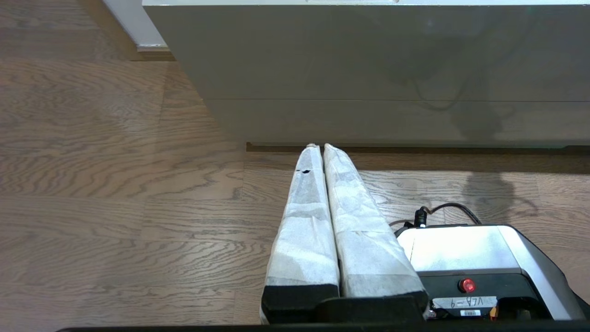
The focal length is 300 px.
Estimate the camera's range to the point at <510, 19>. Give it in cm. 42.5cm.
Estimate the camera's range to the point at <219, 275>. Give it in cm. 90.4cm.
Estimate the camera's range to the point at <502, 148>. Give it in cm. 98.5cm.
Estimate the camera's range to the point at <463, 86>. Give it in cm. 59.2cm.
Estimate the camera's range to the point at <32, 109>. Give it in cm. 107.2cm.
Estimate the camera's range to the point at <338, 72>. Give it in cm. 55.8cm.
